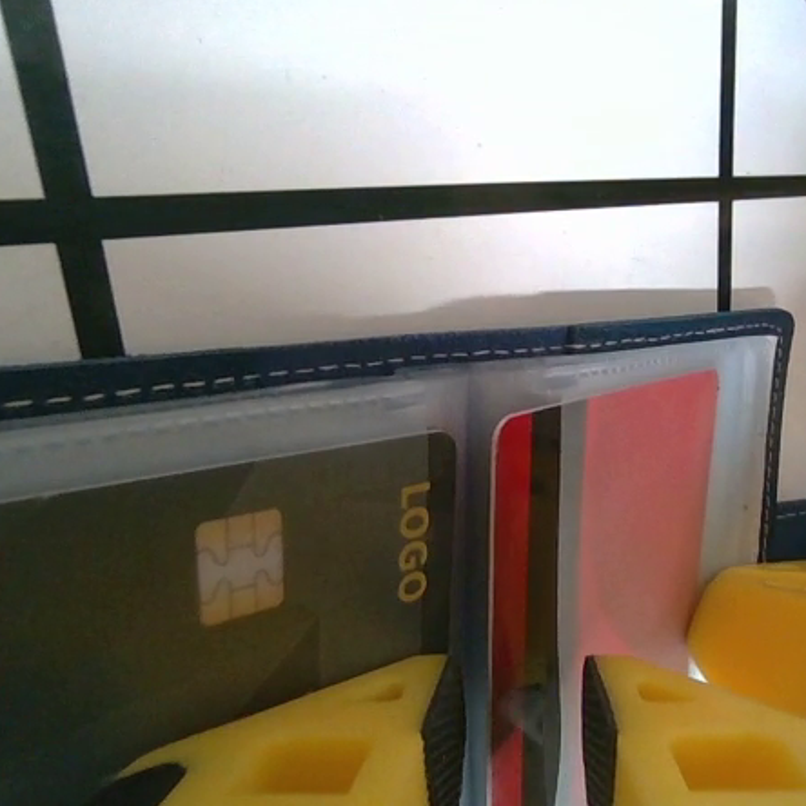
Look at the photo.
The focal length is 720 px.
To drag a cursor across this photo from the dark olive credit card at (151,585) to the red credit card at (650,512), which way would you move the mouse, left or right? Right
Suppose the dark olive credit card at (151,585) is pushed on its left side, camera view. Does it slide toward the red credit card at (650,512)? Yes
